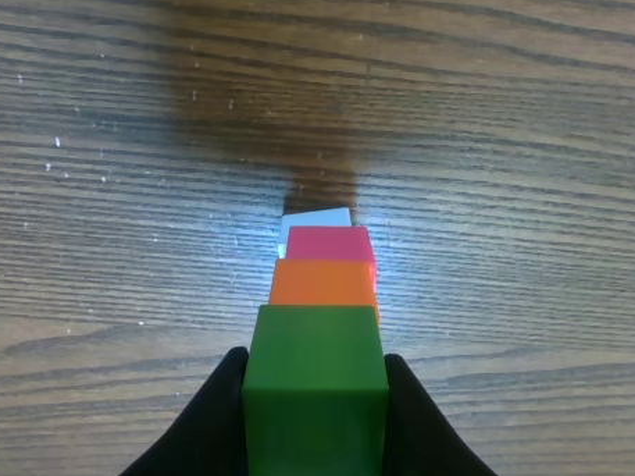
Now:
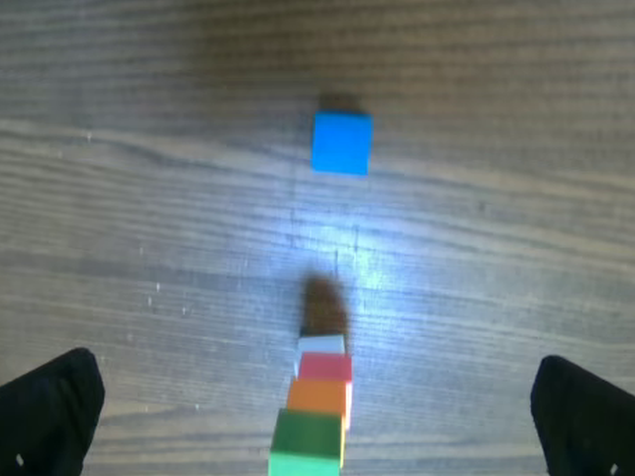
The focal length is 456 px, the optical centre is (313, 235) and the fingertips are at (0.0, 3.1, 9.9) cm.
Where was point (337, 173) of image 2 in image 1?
out of view
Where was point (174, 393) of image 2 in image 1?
[105, 306]
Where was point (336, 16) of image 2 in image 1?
out of view
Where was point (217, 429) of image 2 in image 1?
[173, 353]
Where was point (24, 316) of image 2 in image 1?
out of view
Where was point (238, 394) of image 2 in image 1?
[198, 303]
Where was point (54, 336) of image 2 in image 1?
out of view
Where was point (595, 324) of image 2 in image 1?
out of view
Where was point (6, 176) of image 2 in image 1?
out of view
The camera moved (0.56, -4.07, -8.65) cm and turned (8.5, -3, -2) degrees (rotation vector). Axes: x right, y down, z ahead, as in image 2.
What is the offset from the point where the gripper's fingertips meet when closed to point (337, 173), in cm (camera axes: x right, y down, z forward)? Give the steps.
In image 1: out of view, so can't triangulate
Depth ≈ 23.5 cm
Right of the camera = (x - centre x) * depth / focal length = (337 - 313) * 23.5 / 456 = 1.2 cm
Down from the camera = (y - centre y) * depth / focal length = (173 - 235) * 23.5 / 456 = -3.2 cm
From the fingertips = (right, down, depth) - fingertips = (1.2, -3.2, 23.5) - (0.0, 3.1, 9.9) = (1.2, -6.3, 13.6) cm
Between the fingers? no
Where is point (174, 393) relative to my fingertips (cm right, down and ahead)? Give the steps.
In image 1: (105, 306)
Lens distortion: small
Corrected for the turn = (105, 306) rotated by (-8.5, 3, 2) degrees = (123, 368)
Parallax in x = 123 - 174 = -51 px
Pixels from centre = 123 - 313 = -190 px
Depth = (focal length * move right - pixels from centre * move ahead) / parallax = (456 * 0.56 - (-190) * (-8.65)) / (-51) = (255.36 - 1643.5) / (-51) = -1388.14 / (-51) = 27.2 cm
Right of the camera = (x - centre x) * depth / focal length = (174 - 313) * 27.2 / 456 = -8.3 cm
Down from the camera = (y - centre y) * depth / focal length = (393 - 235) * 27.2 / 456 = 9.4 cm
From the fingertips = (right, down, depth) - fingertips = (-8.3, 9.4, 27.2) - (0.0, 3.1, 9.9) = (-8.3, 6.3, 17.3) cm
Between the fingers? no
